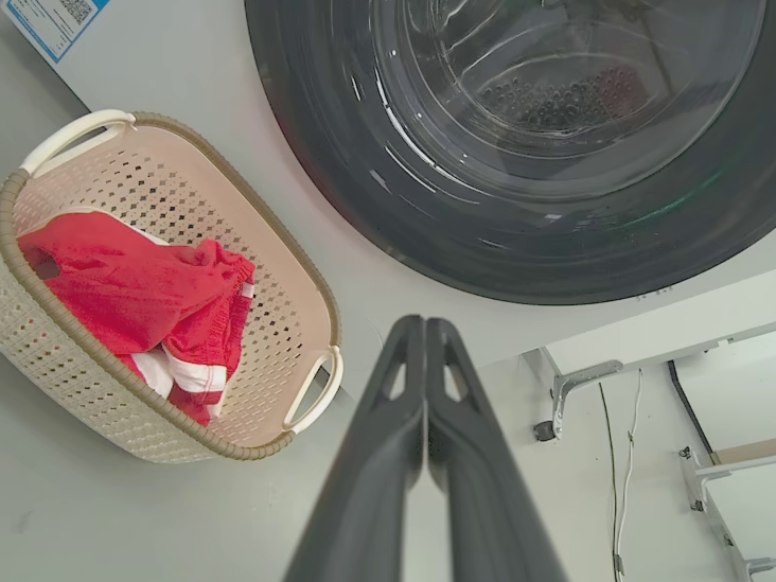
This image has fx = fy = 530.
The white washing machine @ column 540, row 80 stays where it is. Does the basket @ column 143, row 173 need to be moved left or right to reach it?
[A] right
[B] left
A
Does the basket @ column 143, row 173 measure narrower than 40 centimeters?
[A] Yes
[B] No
A
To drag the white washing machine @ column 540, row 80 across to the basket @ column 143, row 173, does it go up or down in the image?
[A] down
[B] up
A
